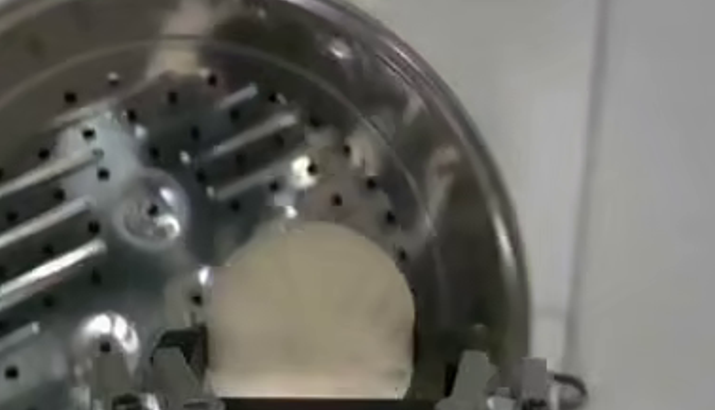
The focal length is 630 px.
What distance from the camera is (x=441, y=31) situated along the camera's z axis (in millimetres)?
587

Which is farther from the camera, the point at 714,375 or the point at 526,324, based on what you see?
the point at 714,375

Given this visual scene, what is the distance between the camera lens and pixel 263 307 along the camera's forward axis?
0.715 ft

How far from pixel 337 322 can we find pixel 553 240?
0.404 m

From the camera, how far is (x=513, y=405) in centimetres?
17.0

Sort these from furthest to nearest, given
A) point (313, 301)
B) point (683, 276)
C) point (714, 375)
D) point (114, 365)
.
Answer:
point (683, 276) > point (714, 375) > point (313, 301) > point (114, 365)

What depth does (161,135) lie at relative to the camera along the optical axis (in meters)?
0.325

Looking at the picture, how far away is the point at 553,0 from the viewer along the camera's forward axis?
25.21 inches

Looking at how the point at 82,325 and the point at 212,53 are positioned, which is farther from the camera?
the point at 212,53

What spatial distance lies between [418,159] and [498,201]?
0.177ft

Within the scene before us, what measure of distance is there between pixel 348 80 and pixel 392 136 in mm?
40

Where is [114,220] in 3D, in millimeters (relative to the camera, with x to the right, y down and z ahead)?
(-125, 8, 310)

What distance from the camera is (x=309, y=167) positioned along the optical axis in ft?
1.153

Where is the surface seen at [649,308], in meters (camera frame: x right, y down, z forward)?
(0.216, 0.077, 0.497)

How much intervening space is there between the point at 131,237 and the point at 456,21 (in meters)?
0.398

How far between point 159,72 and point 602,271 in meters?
0.409

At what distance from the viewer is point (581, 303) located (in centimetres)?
56.8

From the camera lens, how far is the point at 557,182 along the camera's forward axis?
0.596 m

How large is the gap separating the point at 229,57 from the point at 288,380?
199mm

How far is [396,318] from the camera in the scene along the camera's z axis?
0.226m

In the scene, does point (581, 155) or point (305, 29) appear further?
point (581, 155)

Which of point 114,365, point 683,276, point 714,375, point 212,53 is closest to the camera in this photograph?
point 114,365

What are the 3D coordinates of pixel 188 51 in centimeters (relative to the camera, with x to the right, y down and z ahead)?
(-9.3, -8.4, 33.5)
